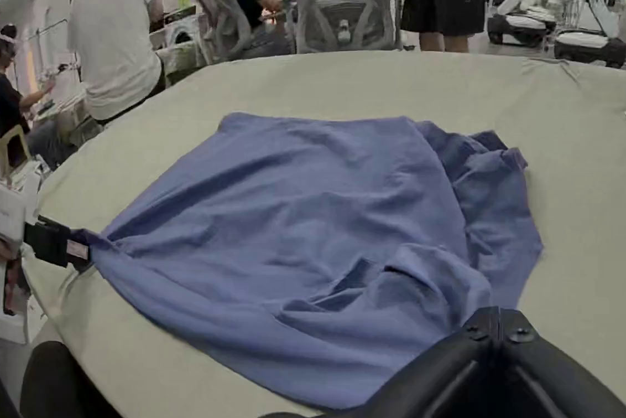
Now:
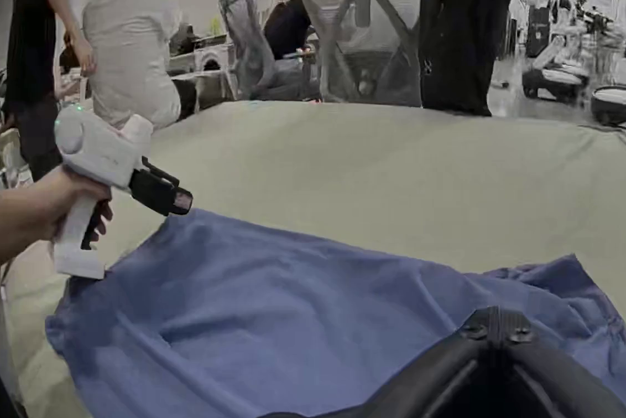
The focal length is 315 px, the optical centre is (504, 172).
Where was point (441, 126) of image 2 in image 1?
[407, 63]
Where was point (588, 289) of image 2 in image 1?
[507, 149]
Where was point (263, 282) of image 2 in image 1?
[279, 166]
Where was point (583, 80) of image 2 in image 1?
[548, 25]
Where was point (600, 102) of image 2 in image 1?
[561, 44]
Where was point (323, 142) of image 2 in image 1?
[308, 82]
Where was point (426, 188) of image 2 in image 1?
[396, 103]
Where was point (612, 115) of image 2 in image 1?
[575, 57]
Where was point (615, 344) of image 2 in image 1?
[518, 173]
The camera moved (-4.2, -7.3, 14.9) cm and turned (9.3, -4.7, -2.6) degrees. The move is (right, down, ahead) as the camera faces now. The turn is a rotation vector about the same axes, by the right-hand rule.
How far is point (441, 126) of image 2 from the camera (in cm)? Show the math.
In image 1: (407, 63)
Lens distortion: too large to triangulate
Depth ≈ 79.9 cm
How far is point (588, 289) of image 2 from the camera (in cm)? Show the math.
In image 1: (507, 149)
Lens distortion: too large to triangulate
Depth ≈ 28.3 cm
